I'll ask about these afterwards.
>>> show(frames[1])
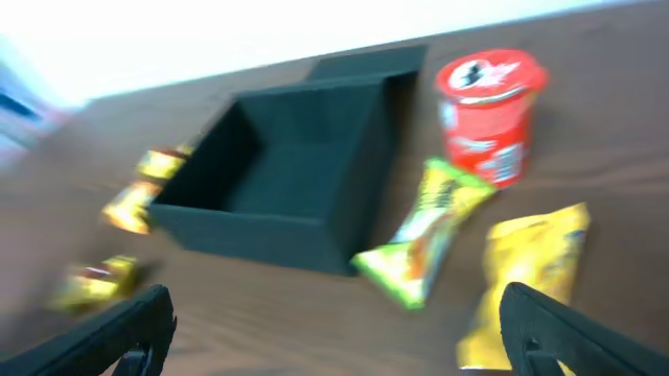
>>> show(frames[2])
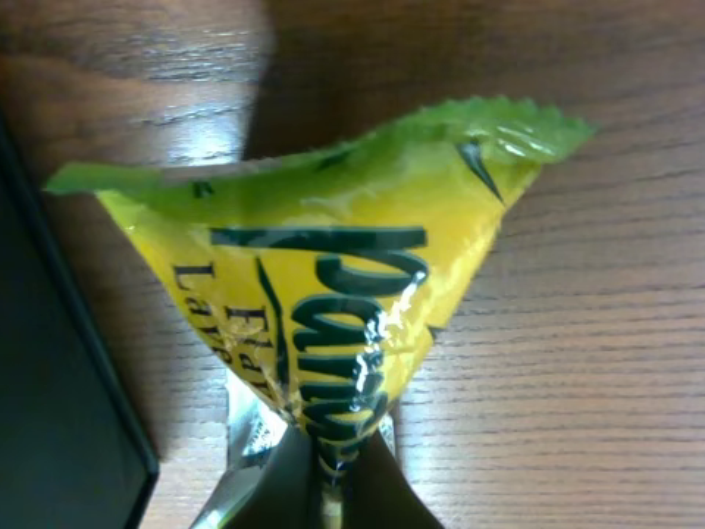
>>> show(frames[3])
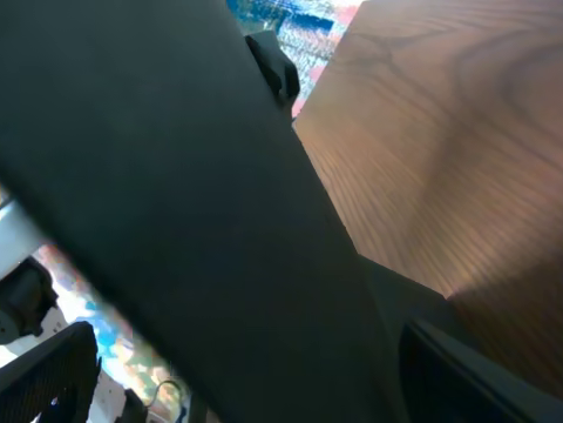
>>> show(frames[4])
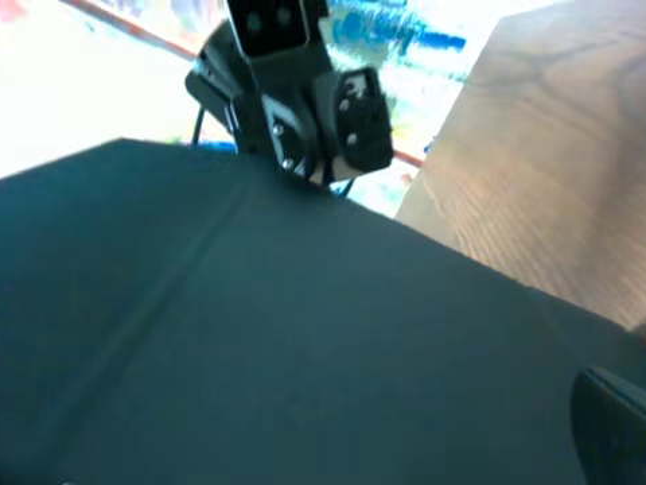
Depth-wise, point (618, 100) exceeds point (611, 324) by 4.5 inches.
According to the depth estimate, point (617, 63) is 16.0 inches from the camera.
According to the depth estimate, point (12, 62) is 46.5 inches from the camera.
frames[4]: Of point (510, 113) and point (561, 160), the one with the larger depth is point (510, 113).
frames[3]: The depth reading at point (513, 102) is 12.6 inches.
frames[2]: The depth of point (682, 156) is 3.2 inches.
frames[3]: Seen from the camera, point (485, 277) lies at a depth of 10.7 inches.
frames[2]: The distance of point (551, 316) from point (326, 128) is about 2.4 inches.
